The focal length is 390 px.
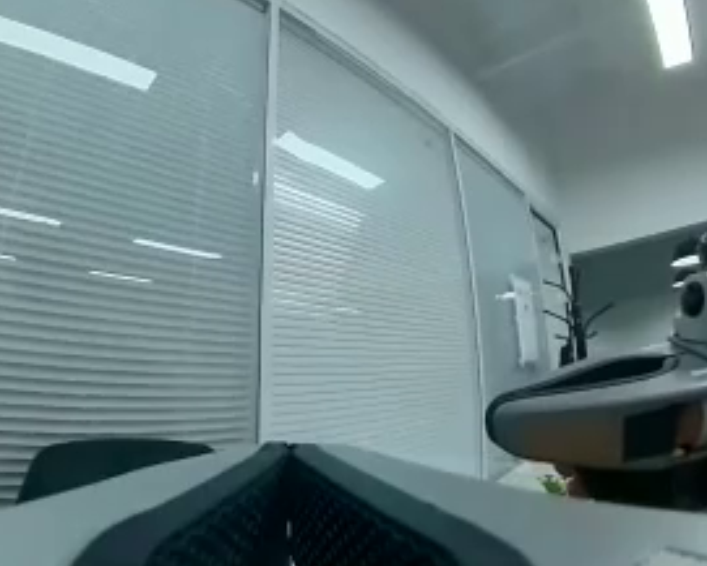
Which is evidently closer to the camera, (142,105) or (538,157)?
(142,105)

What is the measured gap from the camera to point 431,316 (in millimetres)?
1395

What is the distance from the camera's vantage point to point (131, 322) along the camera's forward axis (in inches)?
25.58

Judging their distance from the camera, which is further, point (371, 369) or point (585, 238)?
point (585, 238)

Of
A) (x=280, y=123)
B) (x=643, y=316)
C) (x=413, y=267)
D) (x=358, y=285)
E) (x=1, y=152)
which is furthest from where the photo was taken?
(x=643, y=316)

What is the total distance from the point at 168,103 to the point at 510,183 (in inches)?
83.78

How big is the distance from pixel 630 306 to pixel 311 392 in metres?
3.099

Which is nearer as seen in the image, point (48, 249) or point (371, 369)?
point (48, 249)

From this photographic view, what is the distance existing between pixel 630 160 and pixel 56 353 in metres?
3.872

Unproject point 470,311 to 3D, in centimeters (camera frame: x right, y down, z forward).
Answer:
(48.3, 11.9, 163.3)

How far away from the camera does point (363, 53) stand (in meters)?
1.382

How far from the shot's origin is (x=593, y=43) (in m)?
2.387

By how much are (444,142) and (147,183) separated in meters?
1.424

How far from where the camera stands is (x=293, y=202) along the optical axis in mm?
990

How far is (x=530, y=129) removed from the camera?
311.0 cm

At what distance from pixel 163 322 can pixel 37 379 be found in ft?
0.826

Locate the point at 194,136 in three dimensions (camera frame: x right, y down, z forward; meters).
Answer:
(-0.352, -0.332, 0.802)

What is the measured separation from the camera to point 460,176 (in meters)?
1.815

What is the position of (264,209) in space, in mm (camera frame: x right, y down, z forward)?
(-210, -176, 917)

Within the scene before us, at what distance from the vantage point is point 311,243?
101.5 cm

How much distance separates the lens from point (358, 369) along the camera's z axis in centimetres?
107.2

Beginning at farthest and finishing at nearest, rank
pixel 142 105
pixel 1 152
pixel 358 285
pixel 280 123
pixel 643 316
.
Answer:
1. pixel 643 316
2. pixel 358 285
3. pixel 280 123
4. pixel 142 105
5. pixel 1 152

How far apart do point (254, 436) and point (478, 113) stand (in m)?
2.190
